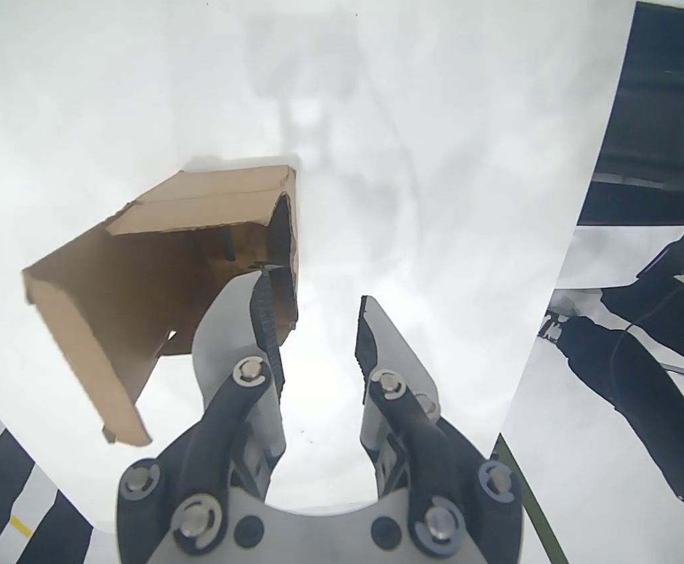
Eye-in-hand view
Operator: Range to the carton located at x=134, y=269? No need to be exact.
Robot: Around 14 centimetres.
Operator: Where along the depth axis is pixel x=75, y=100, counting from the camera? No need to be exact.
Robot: Estimated at 19 centimetres.
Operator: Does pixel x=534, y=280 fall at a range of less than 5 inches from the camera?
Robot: No
